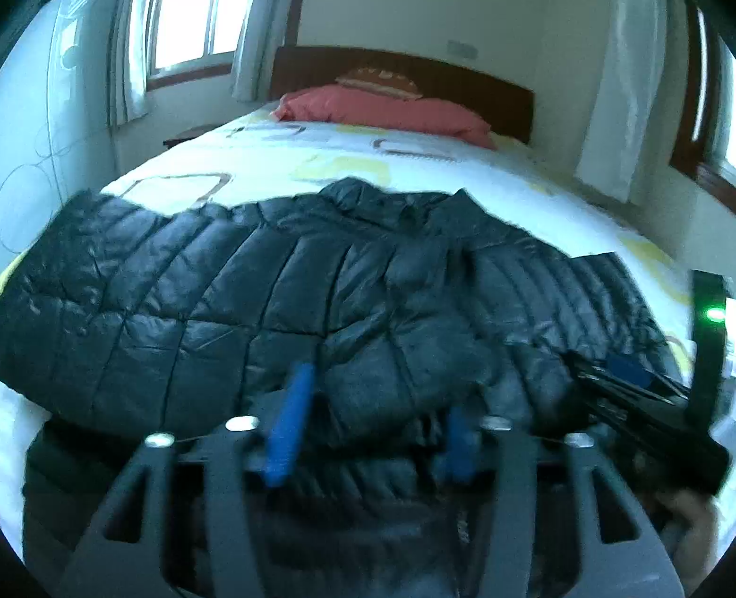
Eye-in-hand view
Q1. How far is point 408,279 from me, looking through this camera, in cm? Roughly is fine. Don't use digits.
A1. twenty-two centimetres

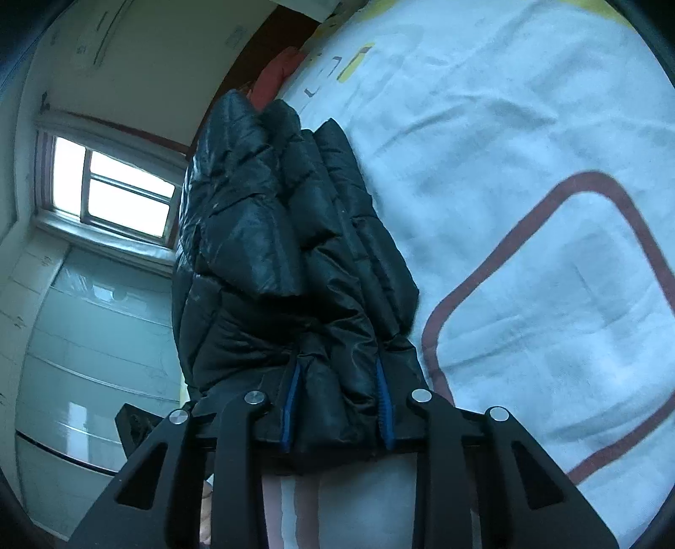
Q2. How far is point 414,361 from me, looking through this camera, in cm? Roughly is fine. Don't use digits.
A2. ten centimetres

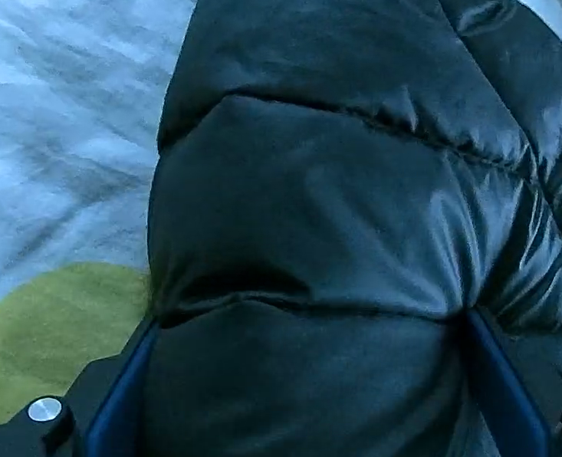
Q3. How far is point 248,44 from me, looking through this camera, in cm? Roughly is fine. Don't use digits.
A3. ten centimetres

